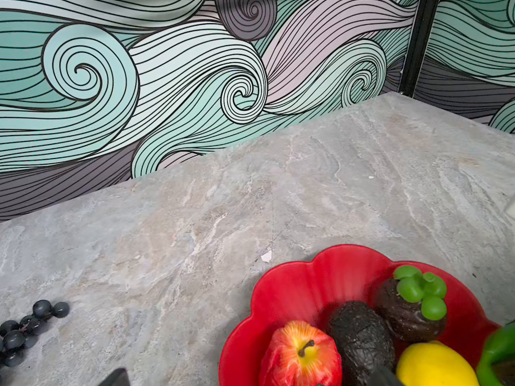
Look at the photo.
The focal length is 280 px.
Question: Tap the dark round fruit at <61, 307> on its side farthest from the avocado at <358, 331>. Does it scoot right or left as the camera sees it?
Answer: right

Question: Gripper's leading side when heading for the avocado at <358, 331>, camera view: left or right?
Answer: right

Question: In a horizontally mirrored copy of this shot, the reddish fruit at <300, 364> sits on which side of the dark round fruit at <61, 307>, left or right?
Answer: left

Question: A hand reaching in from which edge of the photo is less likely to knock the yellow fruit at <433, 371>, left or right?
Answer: left

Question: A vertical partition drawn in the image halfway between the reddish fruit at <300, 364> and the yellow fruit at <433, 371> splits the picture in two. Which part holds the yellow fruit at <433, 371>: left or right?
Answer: right

